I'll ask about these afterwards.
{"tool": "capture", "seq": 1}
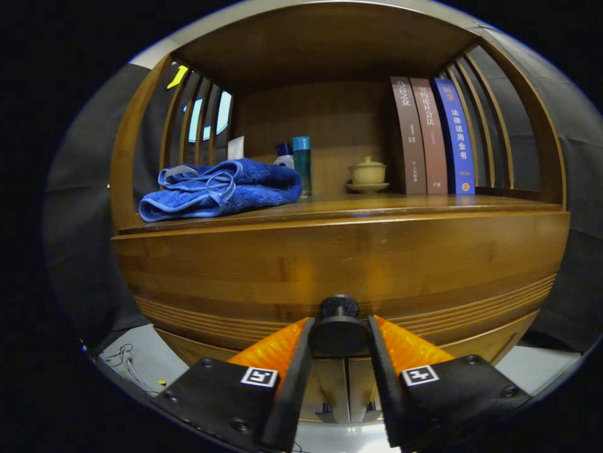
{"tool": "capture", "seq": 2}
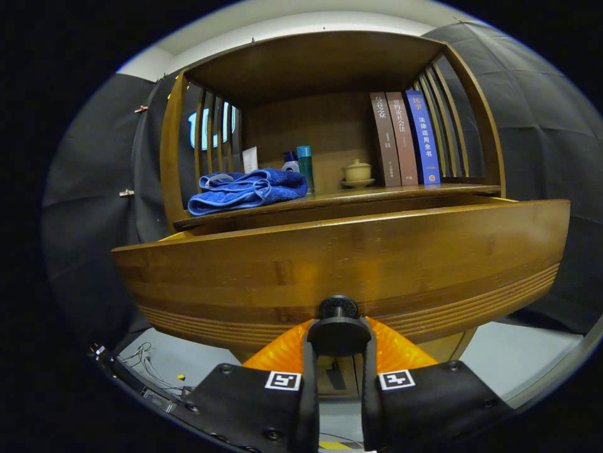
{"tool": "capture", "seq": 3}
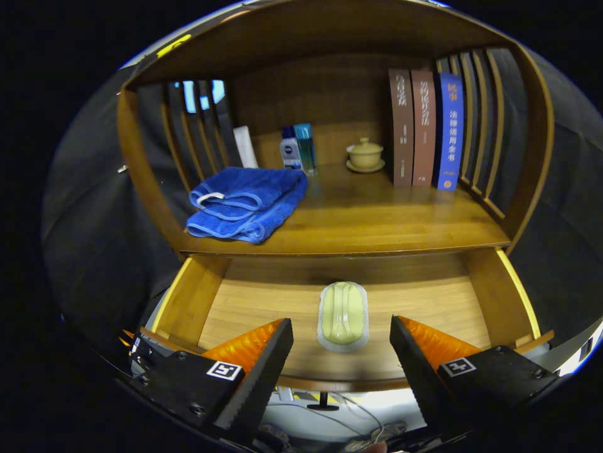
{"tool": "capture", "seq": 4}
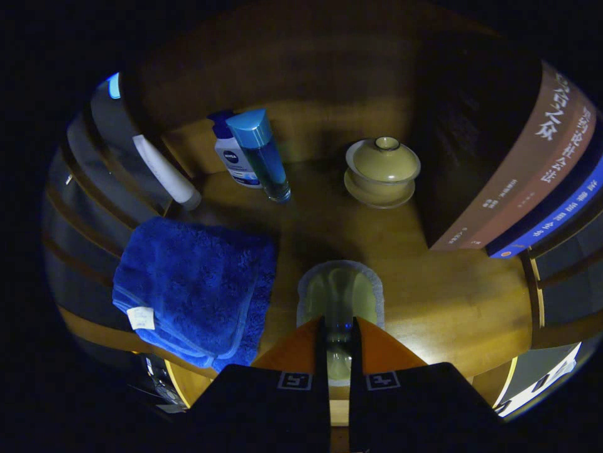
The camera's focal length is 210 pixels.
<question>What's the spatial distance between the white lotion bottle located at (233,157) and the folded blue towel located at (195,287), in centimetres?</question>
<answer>~17.3 cm</answer>
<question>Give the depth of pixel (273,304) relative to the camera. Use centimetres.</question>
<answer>It's 20.2 cm away.</answer>
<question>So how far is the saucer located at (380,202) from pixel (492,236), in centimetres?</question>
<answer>Close to 13.7 cm.</answer>
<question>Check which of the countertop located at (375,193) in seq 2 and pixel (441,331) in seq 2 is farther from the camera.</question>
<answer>The countertop located at (375,193) in seq 2 is the farther one.</answer>
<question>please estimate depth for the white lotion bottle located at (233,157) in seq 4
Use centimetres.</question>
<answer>23.3 cm.</answer>
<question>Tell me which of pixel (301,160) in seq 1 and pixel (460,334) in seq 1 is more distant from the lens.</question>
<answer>It would be pixel (301,160) in seq 1.</answer>
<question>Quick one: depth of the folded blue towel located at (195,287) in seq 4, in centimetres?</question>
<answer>It's 16.2 cm away.</answer>
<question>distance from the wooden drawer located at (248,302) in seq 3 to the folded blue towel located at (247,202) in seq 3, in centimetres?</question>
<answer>Best guess: 20.5 cm.</answer>
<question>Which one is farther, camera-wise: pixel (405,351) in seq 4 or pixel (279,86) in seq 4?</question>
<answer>I'd go with pixel (279,86) in seq 4.</answer>
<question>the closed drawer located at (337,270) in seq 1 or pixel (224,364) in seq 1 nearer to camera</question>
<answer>Pixel (224,364) in seq 1 is the nearer one.</answer>
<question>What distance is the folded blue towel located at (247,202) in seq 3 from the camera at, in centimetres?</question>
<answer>The folded blue towel located at (247,202) in seq 3 sits about 30.9 cm away.</answer>
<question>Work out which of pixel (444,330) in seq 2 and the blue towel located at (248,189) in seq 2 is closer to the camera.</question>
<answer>Pixel (444,330) in seq 2, it seems.</answer>
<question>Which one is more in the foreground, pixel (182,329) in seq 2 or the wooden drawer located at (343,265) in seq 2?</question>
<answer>Going with the wooden drawer located at (343,265) in seq 2.</answer>
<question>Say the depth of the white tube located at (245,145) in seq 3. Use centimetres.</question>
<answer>Depth: 45.4 cm.</answer>
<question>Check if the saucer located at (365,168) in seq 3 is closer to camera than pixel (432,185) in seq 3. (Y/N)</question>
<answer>N</answer>
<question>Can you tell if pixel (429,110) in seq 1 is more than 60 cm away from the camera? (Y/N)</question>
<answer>N</answer>
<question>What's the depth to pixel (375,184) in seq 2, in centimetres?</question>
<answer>The depth is 50.8 cm.</answer>
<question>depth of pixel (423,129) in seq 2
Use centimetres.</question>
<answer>Maybe 34.3 cm.</answer>
